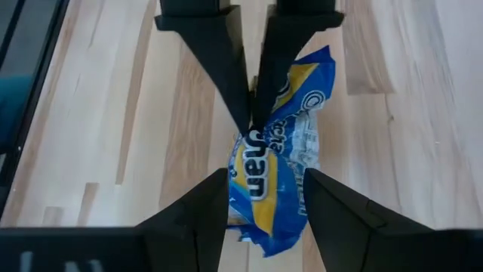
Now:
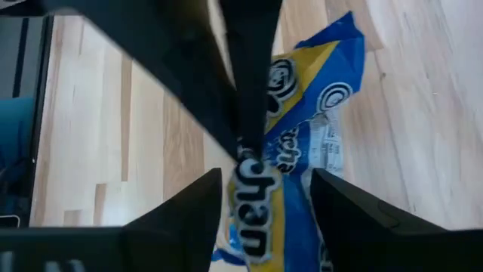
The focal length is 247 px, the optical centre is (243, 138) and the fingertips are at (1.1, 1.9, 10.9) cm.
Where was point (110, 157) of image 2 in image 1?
[107, 156]
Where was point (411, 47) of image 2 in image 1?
[419, 95]
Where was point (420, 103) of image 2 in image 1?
[423, 149]
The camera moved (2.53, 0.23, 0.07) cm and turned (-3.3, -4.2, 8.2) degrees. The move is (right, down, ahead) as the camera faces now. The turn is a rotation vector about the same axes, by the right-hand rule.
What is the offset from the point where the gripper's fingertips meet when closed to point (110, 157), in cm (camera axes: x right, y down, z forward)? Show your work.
In image 1: (107, 156)
Lens distortion: small
Corrected for the turn = (107, 156) rotated by (3.3, 4.2, -8.2) degrees = (133, 159)
Shift in x = 133 − 110 = 23 px
Pixels from centre = 133 − 243 = -110 px
Depth = (focal length × move right − pixels from centre × move ahead) / shift = (247 × 2.53 − (-110) × 0.07) / 23 = (624.91 − (-7.7)) / 23 = 632.61 / 23 = 27.5 cm
Right of the camera ≈ -15.0 cm
Down from the camera ≈ 2.2 cm
From the fingertips = (right, down, depth) − fingertips = (-15.0, 2.2, 27.5) − (1.1, 1.9, 10.9) = (-16.1, 0.3, 16.6) cm
Is that point where the fingertips would close? no
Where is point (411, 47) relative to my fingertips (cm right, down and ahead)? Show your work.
In image 1: (419, 95)
Lens distortion: small
Corrected for the turn = (419, 95) rotated by (3.3, 4.2, -8.2) degrees = (441, 49)
Shift in x = 441 − 411 = 30 px
Pixels from centre = 441 − 243 = 198 px
Depth = (focal length × move right − pixels from centre × move ahead) / shift = (247 × 2.53 − 198 × 0.07) / 30 = (624.91 − 13.86) / 30 = 611.05 / 30 = 20.4 cm
Right of the camera ≈ 14.1 cm
Down from the camera ≈ -7.6 cm
From the fingertips = (right, down, depth) − fingertips = (14.1, -7.6, 20.4) − (1.1, 1.9, 10.9) = (13.0, -9.5, 9.5) cm
Is that point where the fingertips would close? no
